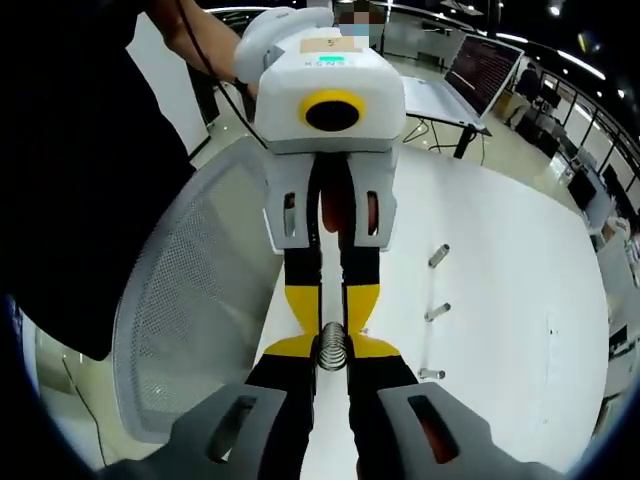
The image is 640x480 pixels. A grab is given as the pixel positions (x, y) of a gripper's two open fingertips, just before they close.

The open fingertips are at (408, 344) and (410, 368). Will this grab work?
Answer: No

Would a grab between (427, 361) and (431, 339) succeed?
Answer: No

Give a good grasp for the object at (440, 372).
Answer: [[429, 385], [432, 363]]

